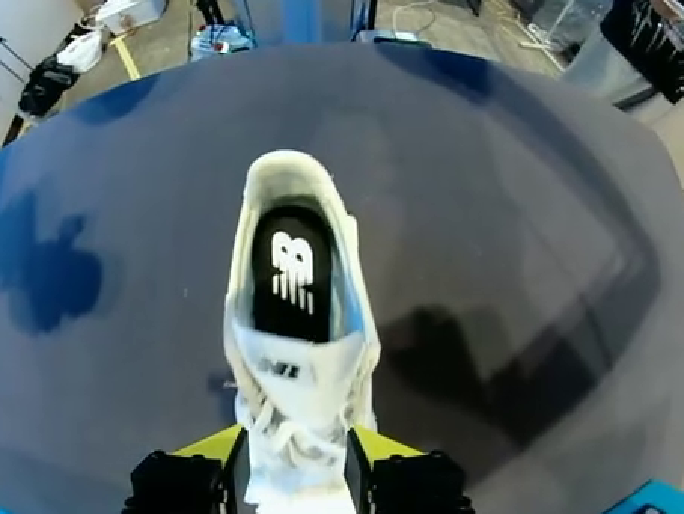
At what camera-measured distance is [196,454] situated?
0.256 ft

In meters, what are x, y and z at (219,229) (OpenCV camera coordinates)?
(-0.110, -0.027, 0.275)

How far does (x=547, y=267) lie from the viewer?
28.7 centimetres

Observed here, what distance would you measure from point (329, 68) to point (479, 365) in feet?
1.150

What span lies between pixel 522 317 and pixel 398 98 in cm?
25.9

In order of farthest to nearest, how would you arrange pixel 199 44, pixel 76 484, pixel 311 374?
pixel 199 44
pixel 76 484
pixel 311 374

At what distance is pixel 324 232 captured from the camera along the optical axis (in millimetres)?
232

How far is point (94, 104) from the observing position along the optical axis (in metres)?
0.312

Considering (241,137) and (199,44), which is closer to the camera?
(241,137)

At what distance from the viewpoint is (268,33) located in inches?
23.71

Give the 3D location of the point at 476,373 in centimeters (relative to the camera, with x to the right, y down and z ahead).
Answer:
(12.6, 10.0, 25.8)

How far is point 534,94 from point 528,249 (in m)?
0.248

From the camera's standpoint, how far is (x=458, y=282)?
27.6 cm

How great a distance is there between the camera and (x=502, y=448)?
242 millimetres

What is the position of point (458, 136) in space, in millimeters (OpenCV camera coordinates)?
(129, -134, 315)

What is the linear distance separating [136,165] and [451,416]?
408mm

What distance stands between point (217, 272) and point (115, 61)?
203.9 cm

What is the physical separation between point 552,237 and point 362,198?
0.703 ft

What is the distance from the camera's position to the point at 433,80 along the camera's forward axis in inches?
13.14

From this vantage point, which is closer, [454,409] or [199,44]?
[454,409]

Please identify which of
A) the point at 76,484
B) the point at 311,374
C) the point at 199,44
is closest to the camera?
the point at 311,374

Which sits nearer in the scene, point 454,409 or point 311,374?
point 311,374

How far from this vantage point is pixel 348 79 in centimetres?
32.5
